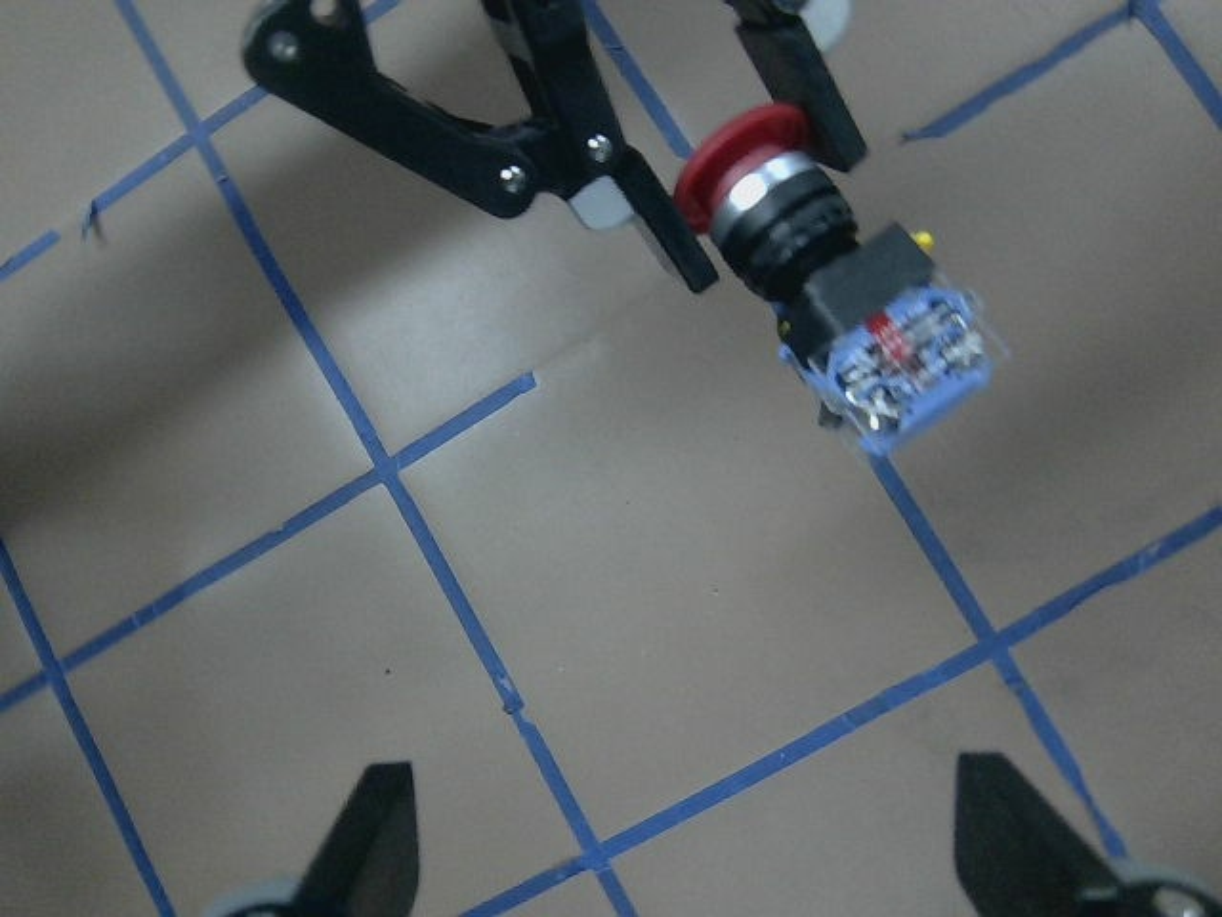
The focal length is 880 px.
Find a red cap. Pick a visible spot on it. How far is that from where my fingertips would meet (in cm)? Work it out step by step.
Where the fingertips would meet: at (681, 784), depth ≈ 16.0 cm
Red cap: at (766, 132), depth ≈ 28.0 cm
Ahead = object depth − fingertip depth = 28.0 − 16.0 = 12.0 cm
Right of the fingertips ≈ 3.5 cm
Down from the fingertips ≈ -16.2 cm
Straight-line distance = √(ahead² + right² + down²) = √(12.0² + 3.5² + (-16.2)²) = 20.5 cm
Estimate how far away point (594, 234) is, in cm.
49.6
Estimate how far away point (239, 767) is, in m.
0.517
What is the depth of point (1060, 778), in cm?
44.7
